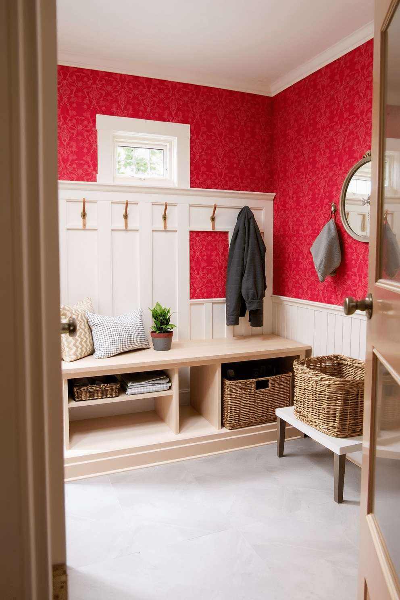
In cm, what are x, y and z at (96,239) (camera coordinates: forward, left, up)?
(301, 72, 42)

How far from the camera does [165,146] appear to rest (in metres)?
3.24

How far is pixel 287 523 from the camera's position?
204 centimetres

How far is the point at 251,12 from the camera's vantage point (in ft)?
7.88

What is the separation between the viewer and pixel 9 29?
49cm

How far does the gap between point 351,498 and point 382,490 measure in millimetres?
1418

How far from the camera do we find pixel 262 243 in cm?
325

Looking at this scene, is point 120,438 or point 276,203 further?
point 276,203

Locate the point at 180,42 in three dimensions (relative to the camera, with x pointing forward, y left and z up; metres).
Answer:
(2.73, 0.12, 1.61)

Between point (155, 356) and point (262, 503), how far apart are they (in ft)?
3.41

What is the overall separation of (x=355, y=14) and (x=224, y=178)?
1319 mm

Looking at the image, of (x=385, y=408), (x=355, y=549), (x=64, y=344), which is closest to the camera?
(x=385, y=408)

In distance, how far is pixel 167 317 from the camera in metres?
2.96

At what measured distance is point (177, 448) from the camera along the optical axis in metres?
2.68

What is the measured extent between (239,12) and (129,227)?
4.76ft

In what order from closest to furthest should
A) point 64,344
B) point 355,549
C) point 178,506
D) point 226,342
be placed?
1. point 355,549
2. point 178,506
3. point 64,344
4. point 226,342

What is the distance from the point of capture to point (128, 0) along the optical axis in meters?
2.29

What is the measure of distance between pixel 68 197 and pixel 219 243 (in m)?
1.14

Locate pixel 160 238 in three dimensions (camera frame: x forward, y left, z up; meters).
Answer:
(3.17, 0.29, 0.45)

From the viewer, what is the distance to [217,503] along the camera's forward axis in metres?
2.22

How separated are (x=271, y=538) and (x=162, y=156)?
101 inches

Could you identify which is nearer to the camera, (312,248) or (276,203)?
(312,248)

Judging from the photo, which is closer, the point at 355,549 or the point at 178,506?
the point at 355,549
